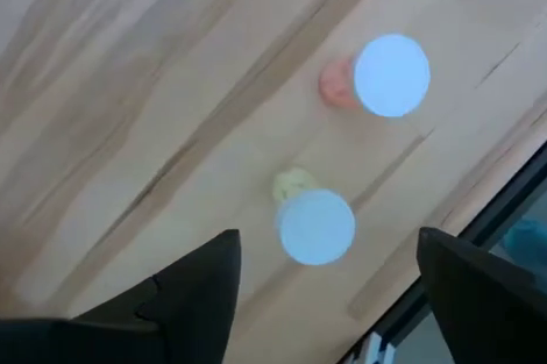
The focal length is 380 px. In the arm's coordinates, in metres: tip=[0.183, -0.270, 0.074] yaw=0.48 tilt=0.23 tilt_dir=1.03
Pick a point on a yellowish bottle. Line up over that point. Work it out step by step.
Yellowish bottle: pixel (313, 216)
Spot straight below the gripper: (301, 206)
Gap right in the image ≈ 0.004 m
Gap up in the image ≈ -0.005 m
Image right, in the arm's axes = (cos(yaw), sin(yaw)) = (cos(0.48), sin(0.48)) = (0.887, 0.462)
Image up, in the arm's axes = (-sin(yaw), cos(yaw)) = (-0.462, 0.887)
Move = gap right * image right + gap up * image up = 0.004 * (0.887, 0.462) + (-0.005) * (-0.462, 0.887) = (0.006, -0.003) m
Target = tip + move = (0.183, -0.270) + (0.006, -0.003) = (0.189, -0.273) m
Distance to move = sqrt(0.006^2 + (-0.003)^2) = 0.007 m
Lined up before the move (within 0.02 m)? 0.007 < 0.02, so yes
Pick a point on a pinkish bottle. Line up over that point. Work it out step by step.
Pinkish bottle: pixel (378, 75)
Spot straight below the gripper: (301, 206)
Gap right in the image ≈ 0.023 m
Gap up in the image ≈ 0.049 m
Image right, in the arm's axes = (cos(yaw), sin(yaw)) = (cos(0.48), sin(0.48)) = (0.887, 0.462)
Image up, in the arm's axes = (-sin(yaw), cos(yaw)) = (-0.462, 0.887)
Move = gap right * image right + gap up * image up = 0.023 * (0.887, 0.462) + 0.049 * (-0.462, 0.887) = (-0.002, 0.054) m
Target = tip + move = (0.183, -0.270) + (-0.002, 0.054) = (0.181, -0.216) m
Distance to move = sqrt((-0.002)^2 + 0.054^2) = 0.054 m
Lined up before the move (within 0.02 m)? 0.054 >= 0.02, so no
